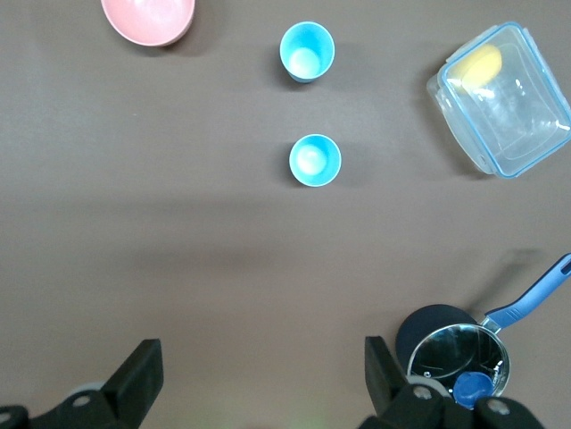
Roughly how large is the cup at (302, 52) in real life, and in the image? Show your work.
Physical size ≈ 8.7 cm
Opposite edges: (284, 65), (330, 34)
Size in pixels = √((330 - 284)² + (65 - 34)²) = 55 px
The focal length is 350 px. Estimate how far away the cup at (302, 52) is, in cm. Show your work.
Distance = focal length · physical size / size in pixels = 350 · 8.7 / 55 = 55.4 cm
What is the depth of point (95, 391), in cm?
10.9
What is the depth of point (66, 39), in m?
0.557
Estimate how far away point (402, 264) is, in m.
0.627
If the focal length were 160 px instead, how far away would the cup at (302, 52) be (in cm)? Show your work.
Distance = focal length · physical size / size in pixels = 160 · 8.7 / 55 = 25.3 cm
